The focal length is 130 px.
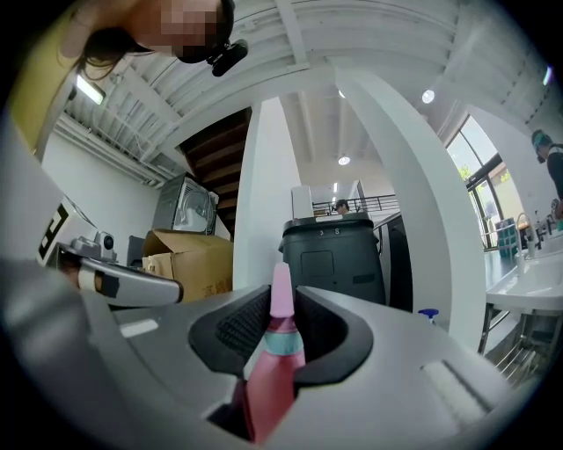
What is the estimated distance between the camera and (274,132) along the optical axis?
4.692 feet

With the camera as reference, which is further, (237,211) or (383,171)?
(383,171)

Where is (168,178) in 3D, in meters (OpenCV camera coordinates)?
(-2.232, -0.854, 2.059)

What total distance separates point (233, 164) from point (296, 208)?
1.183m

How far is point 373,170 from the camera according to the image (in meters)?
5.558

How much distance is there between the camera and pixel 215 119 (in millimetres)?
1248

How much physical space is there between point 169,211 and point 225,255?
2.857 ft

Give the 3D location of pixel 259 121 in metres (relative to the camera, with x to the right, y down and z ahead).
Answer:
(-0.200, -0.862, 0.967)

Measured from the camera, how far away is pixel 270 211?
40.51 inches

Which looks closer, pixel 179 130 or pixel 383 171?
pixel 179 130

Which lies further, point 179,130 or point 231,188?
point 231,188

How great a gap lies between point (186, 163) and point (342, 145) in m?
5.677

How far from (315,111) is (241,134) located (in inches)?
152.88

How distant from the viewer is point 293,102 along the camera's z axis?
3543 mm

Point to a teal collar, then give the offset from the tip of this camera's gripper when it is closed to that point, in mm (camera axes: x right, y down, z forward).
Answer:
[281,342], offset (7, 47, -18)

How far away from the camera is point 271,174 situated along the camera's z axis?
1.149 metres

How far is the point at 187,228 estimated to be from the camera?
3.816ft

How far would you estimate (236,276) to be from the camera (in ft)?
2.110
